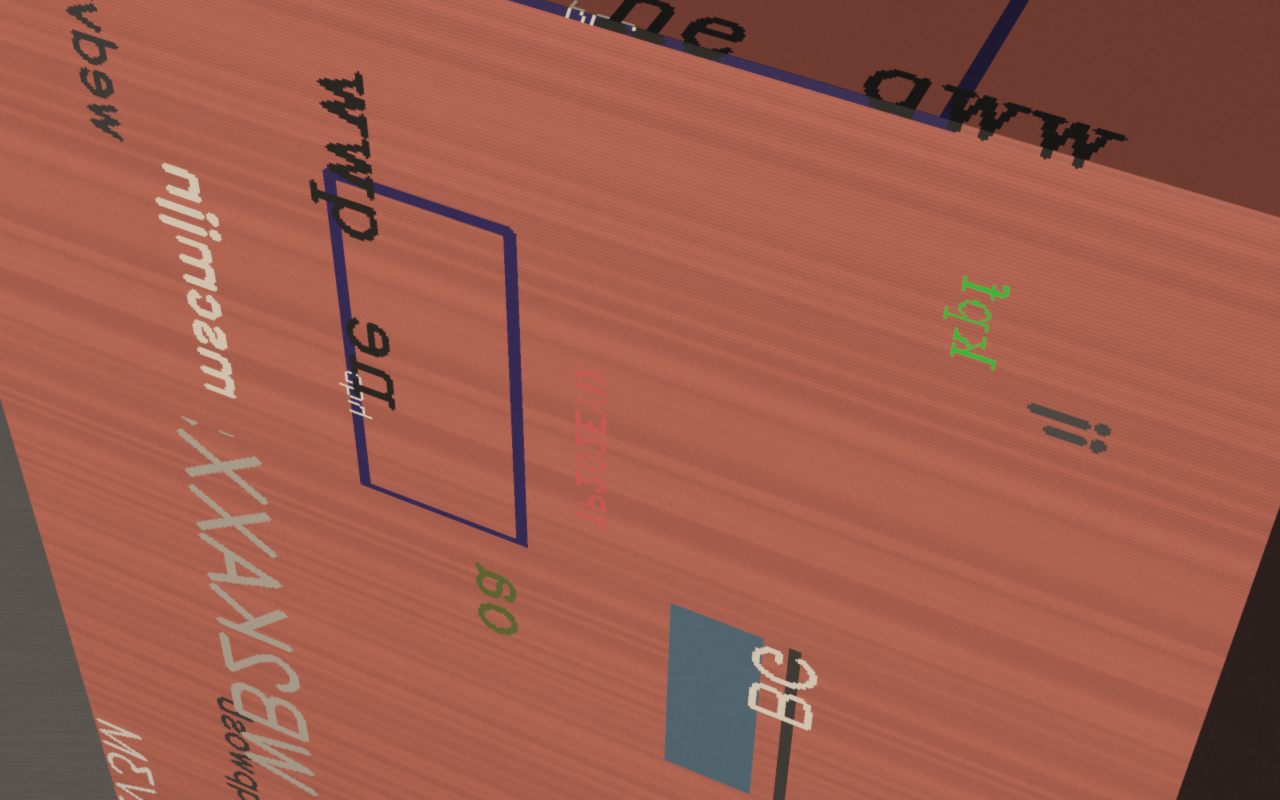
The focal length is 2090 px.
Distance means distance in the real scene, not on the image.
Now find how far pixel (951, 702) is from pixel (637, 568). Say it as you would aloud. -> Five centimetres
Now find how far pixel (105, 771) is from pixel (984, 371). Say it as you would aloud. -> Thirty-two centimetres
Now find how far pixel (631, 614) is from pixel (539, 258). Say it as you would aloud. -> Seven centimetres
